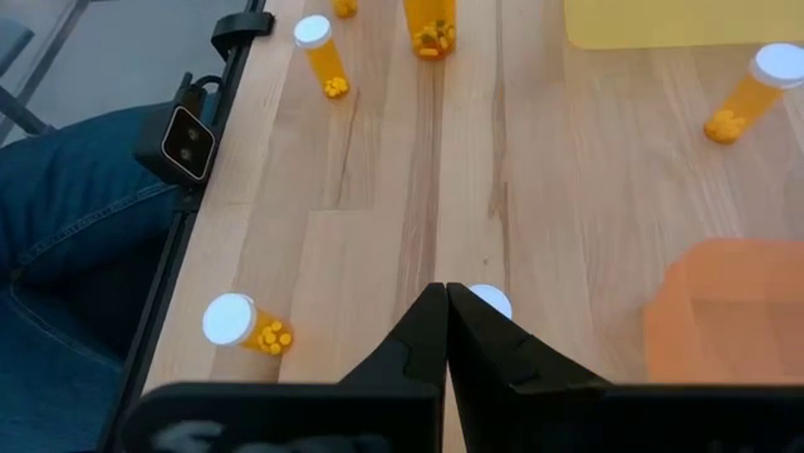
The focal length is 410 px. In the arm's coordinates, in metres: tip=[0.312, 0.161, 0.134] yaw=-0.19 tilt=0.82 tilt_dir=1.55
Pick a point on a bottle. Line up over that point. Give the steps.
Bottle: at (774, 76)
Spot straight below the gripper: (467, 365)
Offset right in the image ≈ 0.178 m
Offset up in the image ≈ 0.140 m
Image right, in the arm's axes = (cos(yaw), sin(yaw)) = (cos(-0.19), sin(-0.19)) = (0.982, -0.189)
Image up, in the arm's axes = (-sin(yaw), cos(yaw)) = (0.189, 0.982)
Move = offset right × image right + offset up × image up = 0.178 × (0.982, -0.189) + 0.140 × (0.189, 0.982) = (0.201, 0.104) m
New position = tip + move = (0.312, 0.161) + (0.201, 0.104) = (0.513, 0.265) m
Length of the move = √(0.201² + 0.104²) = 0.226 m
Lined up to begin with (within 0.02 m)? 0.226 ≥ 0.02, so no
